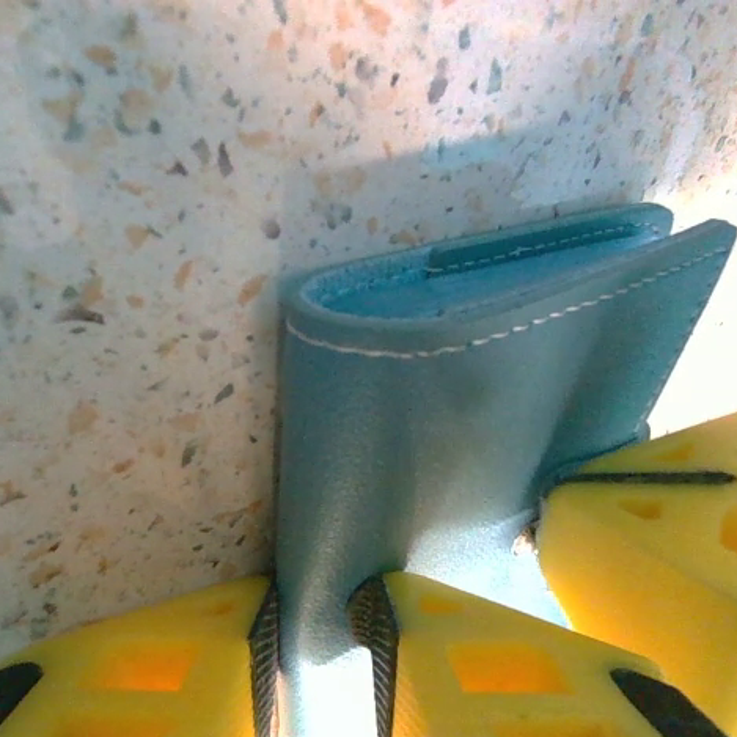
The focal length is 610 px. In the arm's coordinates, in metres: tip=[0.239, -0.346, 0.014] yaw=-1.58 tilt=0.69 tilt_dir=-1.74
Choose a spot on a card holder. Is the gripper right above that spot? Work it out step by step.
Card holder: at (440, 409)
Spot straight below the gripper: (322, 601)
Offset right in the image ≈ 0.009 m
Offset up in the image ≈ 0.038 m
Image right, in the arm's axes = (cos(yaw), sin(yaw)) = (cos(-1.58), sin(-1.58)) = (-0.009, -1.000)
Image up, in the arm's axes = (-sin(yaw), cos(yaw)) = (1.000, -0.009)
Move = offset right × image right + offset up × image up = 0.009 × (-0.009, -1.000) + 0.038 × (1.000, -0.009) = (0.038, -0.009) m
New position = tip + move = (0.239, -0.346) + (0.038, -0.009) = (0.277, -0.355) m
Distance to move = √(0.038² + (-0.009)²) = 0.039 m
Lined up (within 0.02 m)? 0.039 ≥ 0.02, so no
